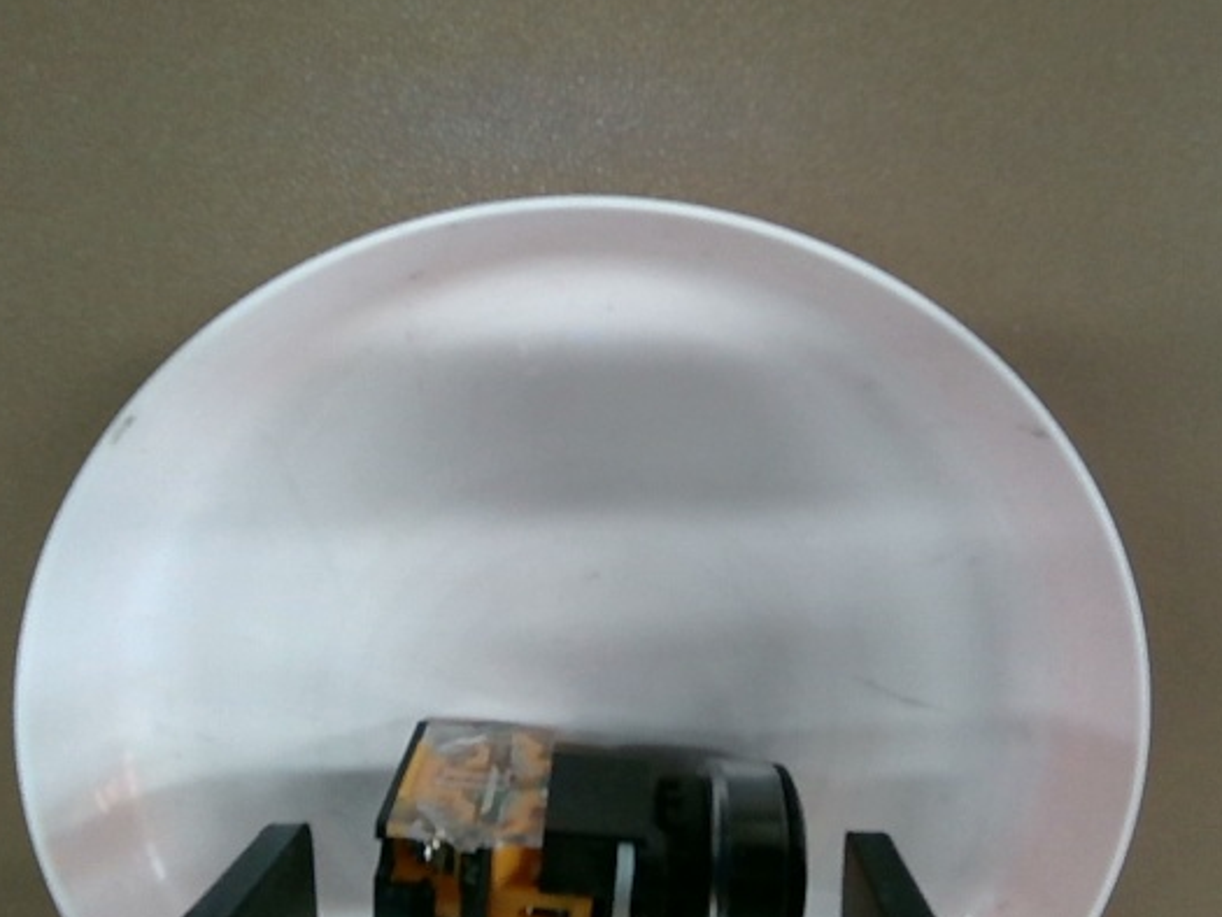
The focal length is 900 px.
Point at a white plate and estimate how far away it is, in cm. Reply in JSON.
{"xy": [636, 468], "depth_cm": 15.3}
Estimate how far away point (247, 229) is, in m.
0.142
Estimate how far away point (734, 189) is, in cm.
14.3
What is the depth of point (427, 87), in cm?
13.7
